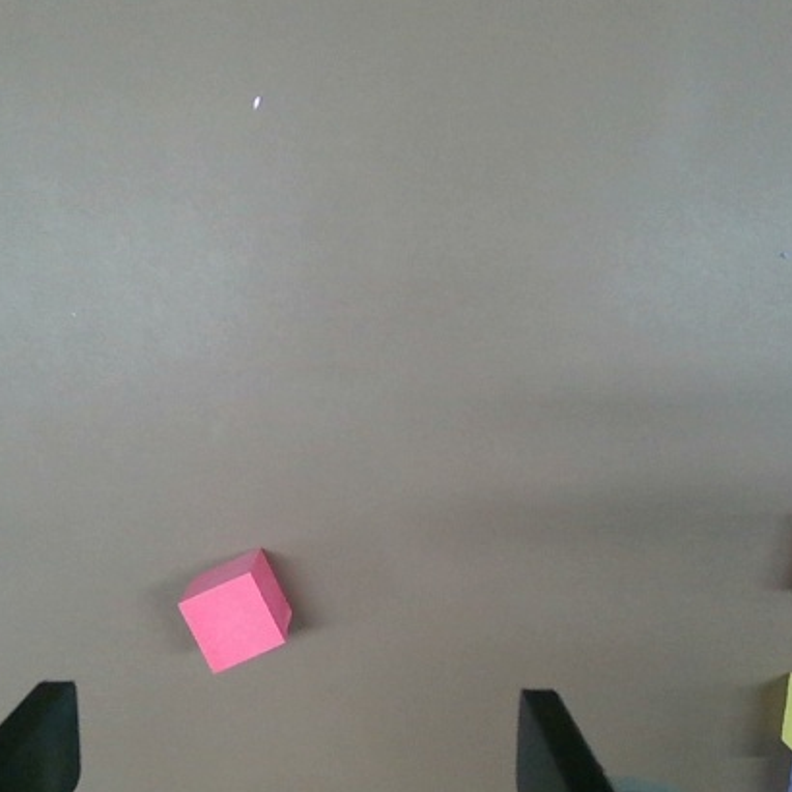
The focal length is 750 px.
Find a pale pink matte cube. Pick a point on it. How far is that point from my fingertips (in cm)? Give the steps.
Where the fingertips would meet: pixel (299, 728), depth ≈ 16.4 cm
Pale pink matte cube: pixel (234, 609), depth ≈ 53.9 cm
Forward = object depth - fingertip depth = 53.9 - 16.4 = 37.5 cm
Right of the fingertips ≈ -7.0 cm
Down from the fingertips ≈ 5.6 cm
Distance = √(forward² + right² + down²) = √(37.5² + (-7.0)² + 5.6²) = 38.6 cm
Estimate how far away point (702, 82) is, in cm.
53.3
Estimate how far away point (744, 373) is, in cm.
56.3
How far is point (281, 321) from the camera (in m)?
0.57
